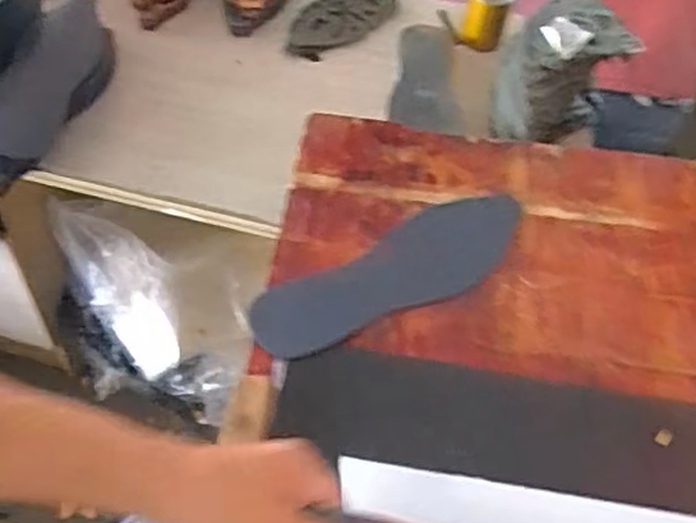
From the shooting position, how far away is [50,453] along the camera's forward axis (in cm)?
39.6

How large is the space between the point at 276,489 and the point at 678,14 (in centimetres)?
174.9

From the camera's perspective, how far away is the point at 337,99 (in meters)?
1.08

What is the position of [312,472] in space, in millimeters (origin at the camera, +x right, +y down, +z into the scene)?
(-23, 131, 456)

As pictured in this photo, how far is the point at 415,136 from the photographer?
2.828ft

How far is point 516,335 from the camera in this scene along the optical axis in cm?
70.2

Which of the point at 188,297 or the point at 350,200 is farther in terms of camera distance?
the point at 188,297

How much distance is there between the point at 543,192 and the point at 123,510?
57.6 cm

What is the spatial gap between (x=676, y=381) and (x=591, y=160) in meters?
0.28

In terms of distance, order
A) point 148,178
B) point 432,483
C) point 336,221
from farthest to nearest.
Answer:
point 148,178 > point 336,221 > point 432,483

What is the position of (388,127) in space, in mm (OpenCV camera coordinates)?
(48, -160, 868)

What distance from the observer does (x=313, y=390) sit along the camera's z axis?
26.45 inches

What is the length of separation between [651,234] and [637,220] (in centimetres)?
2.1

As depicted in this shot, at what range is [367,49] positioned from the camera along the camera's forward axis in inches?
45.55

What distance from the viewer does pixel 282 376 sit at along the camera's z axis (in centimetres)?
66.4

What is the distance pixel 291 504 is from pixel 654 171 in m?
0.61

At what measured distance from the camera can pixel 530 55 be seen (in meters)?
0.95

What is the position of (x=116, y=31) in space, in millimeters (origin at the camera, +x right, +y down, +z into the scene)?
(-376, -374, 1159)

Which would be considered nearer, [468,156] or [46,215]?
[468,156]

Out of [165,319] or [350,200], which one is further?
[165,319]

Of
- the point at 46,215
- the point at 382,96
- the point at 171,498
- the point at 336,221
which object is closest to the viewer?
the point at 171,498

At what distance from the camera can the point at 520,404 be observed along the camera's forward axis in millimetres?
673

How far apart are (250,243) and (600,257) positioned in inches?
27.18
